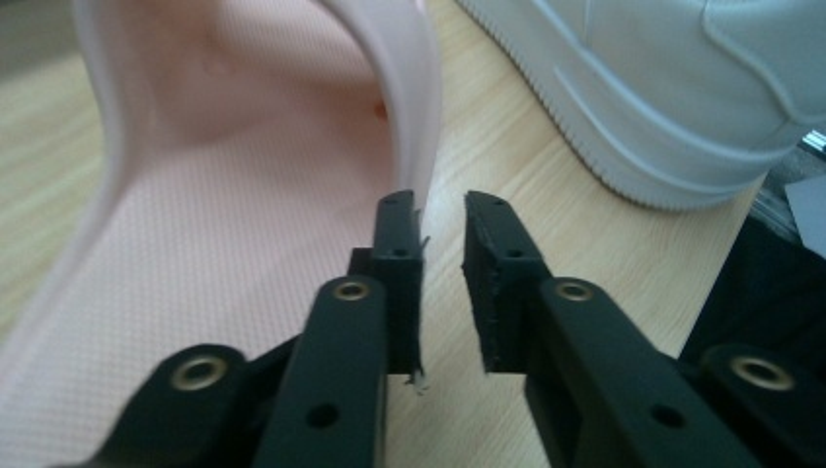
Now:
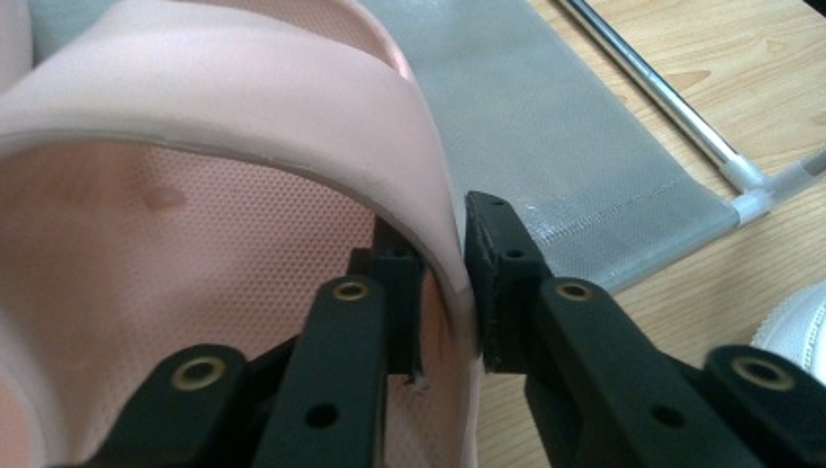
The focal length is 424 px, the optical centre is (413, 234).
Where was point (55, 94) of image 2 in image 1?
out of view
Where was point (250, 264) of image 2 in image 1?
out of view
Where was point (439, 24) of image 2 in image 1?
out of view
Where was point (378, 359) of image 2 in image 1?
on the gripper
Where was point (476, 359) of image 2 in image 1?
on the gripper
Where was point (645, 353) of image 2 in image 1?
on the gripper
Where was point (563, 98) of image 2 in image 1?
out of view
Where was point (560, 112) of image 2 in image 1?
out of view
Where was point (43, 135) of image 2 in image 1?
out of view
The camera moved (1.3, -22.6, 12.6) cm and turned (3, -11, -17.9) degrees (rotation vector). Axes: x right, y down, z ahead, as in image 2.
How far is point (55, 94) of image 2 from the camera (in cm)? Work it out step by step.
Match in image 1: out of view, so can't triangulate
Depth ≈ 6.8 cm
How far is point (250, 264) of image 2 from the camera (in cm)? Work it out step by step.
Match in image 1: out of view, so can't triangulate
Depth ≈ 14.2 cm
